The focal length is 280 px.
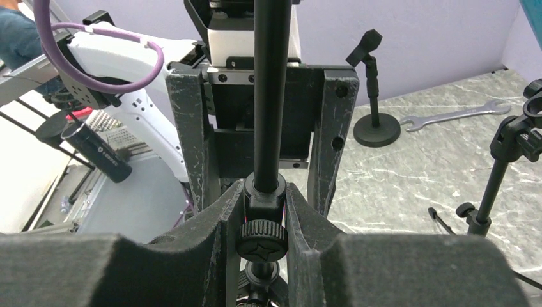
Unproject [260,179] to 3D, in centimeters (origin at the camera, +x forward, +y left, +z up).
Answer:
(11.6, 0.7, -1.1)

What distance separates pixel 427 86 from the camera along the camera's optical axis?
77.7 cm

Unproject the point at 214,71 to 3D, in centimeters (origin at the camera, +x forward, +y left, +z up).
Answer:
(17.1, 3.8, 5.0)

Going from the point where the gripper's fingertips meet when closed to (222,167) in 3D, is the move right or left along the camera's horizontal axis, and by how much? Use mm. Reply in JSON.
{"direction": "left", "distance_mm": 33}

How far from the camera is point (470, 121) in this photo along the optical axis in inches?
24.35

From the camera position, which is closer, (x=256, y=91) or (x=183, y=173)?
(x=256, y=91)

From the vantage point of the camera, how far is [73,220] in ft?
2.629

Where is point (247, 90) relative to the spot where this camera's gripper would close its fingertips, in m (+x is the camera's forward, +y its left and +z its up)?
(0.025, 0.012, 0.057)

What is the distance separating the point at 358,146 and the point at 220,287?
24.83 inches

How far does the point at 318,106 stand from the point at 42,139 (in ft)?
7.553

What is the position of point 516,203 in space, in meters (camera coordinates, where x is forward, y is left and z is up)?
(0.470, -0.413, -0.087)

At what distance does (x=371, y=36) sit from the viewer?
51.2cm

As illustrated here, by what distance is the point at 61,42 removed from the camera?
34.7 centimetres

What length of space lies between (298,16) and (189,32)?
0.866 feet

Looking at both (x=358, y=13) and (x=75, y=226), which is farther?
(x=75, y=226)

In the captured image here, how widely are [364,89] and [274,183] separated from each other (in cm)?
72.8

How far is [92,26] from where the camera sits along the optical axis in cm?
36.3

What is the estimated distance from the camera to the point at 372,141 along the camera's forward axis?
0.651 metres

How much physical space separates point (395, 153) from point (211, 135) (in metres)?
0.542

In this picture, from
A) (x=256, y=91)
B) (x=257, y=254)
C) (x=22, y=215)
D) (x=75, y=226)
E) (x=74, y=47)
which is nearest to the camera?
(x=256, y=91)

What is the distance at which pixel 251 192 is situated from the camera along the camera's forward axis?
0.122 metres

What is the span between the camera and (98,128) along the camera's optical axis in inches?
39.36

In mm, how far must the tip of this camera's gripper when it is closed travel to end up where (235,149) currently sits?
50

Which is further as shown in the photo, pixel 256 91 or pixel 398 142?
pixel 398 142

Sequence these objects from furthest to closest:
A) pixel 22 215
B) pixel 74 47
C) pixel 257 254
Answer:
pixel 22 215
pixel 74 47
pixel 257 254

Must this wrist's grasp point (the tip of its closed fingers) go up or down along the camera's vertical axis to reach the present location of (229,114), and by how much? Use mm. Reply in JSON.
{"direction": "up", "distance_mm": 44}

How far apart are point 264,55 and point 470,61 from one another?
2.799 ft
